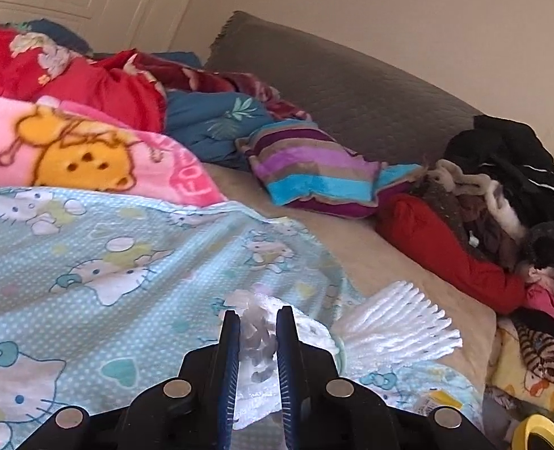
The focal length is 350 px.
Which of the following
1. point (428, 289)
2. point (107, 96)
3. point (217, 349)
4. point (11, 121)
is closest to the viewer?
point (217, 349)

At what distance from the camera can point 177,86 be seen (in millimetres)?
1187

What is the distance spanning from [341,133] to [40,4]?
2.182 metres

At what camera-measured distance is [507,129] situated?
105.0cm

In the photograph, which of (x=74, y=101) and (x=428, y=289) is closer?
(x=74, y=101)

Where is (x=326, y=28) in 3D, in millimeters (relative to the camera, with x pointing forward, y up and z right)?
(1920, 1227, 321)

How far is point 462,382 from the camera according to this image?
39.8 centimetres

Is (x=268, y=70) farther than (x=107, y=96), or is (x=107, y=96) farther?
(x=268, y=70)

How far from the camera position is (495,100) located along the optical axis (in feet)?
4.819

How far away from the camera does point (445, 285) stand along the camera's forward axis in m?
0.821

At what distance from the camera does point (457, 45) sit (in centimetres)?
153.4

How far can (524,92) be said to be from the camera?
4.516 feet

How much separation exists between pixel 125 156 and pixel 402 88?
4.941ft

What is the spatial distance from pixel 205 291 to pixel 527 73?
6.294 feet

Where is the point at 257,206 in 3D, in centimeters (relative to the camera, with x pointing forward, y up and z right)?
(72.7, 3.8, -3.9)

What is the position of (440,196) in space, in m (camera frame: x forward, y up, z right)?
(0.920, 0.084, 0.466)

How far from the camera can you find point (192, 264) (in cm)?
38.2

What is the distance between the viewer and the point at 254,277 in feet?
1.392

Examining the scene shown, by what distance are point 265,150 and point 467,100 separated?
53.64 inches

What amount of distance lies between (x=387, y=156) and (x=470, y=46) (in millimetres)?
845

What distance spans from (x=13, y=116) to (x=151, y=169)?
0.220 meters

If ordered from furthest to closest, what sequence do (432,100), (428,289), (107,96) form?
(432,100) → (428,289) → (107,96)

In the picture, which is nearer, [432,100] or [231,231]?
[231,231]
